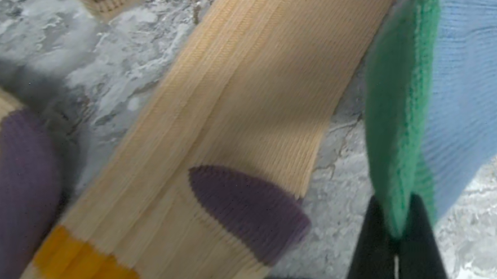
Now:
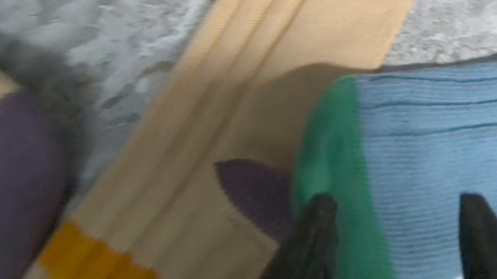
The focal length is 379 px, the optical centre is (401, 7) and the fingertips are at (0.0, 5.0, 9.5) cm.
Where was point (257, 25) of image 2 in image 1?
[234, 46]
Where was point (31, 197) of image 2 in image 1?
[31, 205]
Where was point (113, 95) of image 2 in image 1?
[107, 113]
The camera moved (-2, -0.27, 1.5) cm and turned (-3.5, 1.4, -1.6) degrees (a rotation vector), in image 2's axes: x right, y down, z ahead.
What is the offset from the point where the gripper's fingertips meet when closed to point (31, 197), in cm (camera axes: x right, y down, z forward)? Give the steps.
Match in image 1: (31, 205)
Lens distortion: small
With the camera's turn undone = (31, 205) rotated by (3.5, -1.4, 1.6) degrees = (19, 170)
Parallax in y = 170 − 197 = -27 px
Pixels from centre = 170 − 7 = 163 px
Depth = (focal length × move down − pixels from centre × move ahead) / parallax = (379 × (-0.27) − 163 × 1.5) / (-27) = (-102.33 − 244.5) / (-27) = -346.83 / (-27) = 12.8 cm
Right of the camera ≈ -12.5 cm
Down from the camera ≈ 6.1 cm
From the fingertips = (right, down, depth) − fingertips = (-12.5, 6.1, 12.8) − (0.0, 5.0, 9.5) = (-12.5, 1.1, 3.3) cm
Would the fingertips close on that exact spot? no
